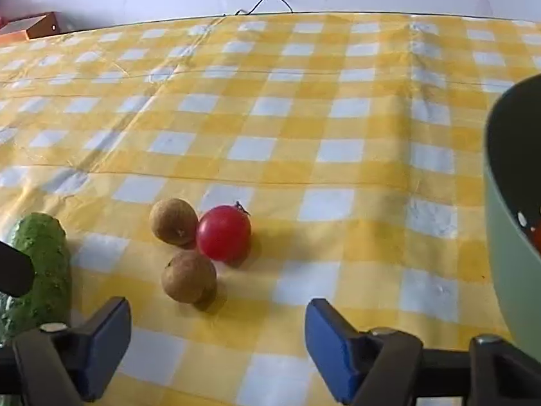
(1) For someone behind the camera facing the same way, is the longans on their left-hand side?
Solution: yes
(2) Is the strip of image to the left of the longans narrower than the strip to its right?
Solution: yes
